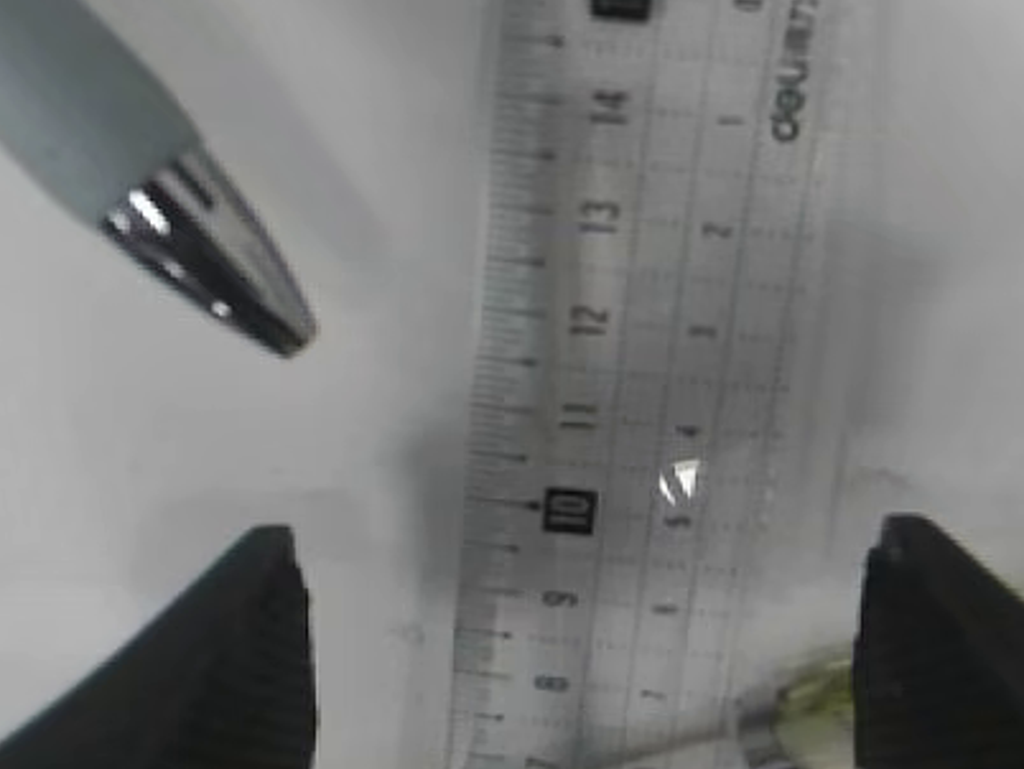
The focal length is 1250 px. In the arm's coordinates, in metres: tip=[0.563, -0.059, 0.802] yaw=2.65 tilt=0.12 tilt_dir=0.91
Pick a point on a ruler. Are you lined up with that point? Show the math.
Ruler: at (650, 423)
Where the gripper would land: (578, 510)
Offset right in the picture ≈ 0.007 m
Offset up in the picture ≈ 0.010 m
Picture right, in the arm's axes = (cos(yaw), sin(yaw)) = (cos(2.65), sin(2.65)) = (-0.882, 0.472)
Picture up, in the arm's axes = (-sin(yaw), cos(yaw)) = (-0.472, -0.882)
Move = offset right × picture right + offset up × picture up = 0.007 × (-0.882, 0.472) + 0.010 × (-0.472, -0.882) = (-0.011, -0.006) m
Target = tip + move = (0.563, -0.059) + (-0.011, -0.006) = (0.552, -0.065) m
Length of the move = √((-0.011)² + (-0.006)²) = 0.013 m
Lined up (within 0.02 m)? 0.013 < 0.02, so yes
